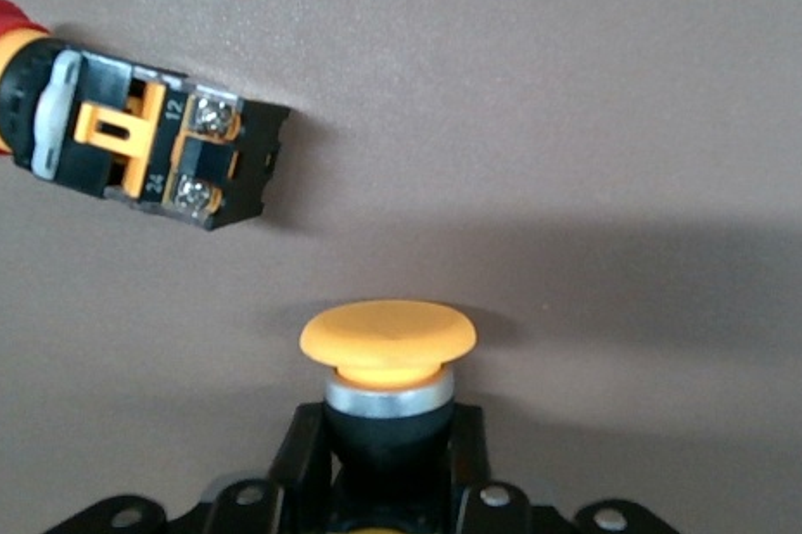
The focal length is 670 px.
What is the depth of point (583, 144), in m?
0.164
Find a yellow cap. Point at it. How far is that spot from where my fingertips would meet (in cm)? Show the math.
Where the fingertips would meet: at (394, 448), depth ~ 16.4 cm
Yellow cap: at (386, 344), depth ~ 14.5 cm
Forward = object depth - fingertip depth = 14.5 - 16.4 = -1.9 cm
Right of the fingertips ~ 0.0 cm
Down from the fingertips ~ -2.9 cm
Straight-line distance = sqrt(forward**2 + right**2 + down**2) = sqrt((-1.9)**2 + 0.0**2 + (-2.9)**2) = 3.5 cm
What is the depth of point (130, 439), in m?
0.182
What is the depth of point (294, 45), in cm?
16.9
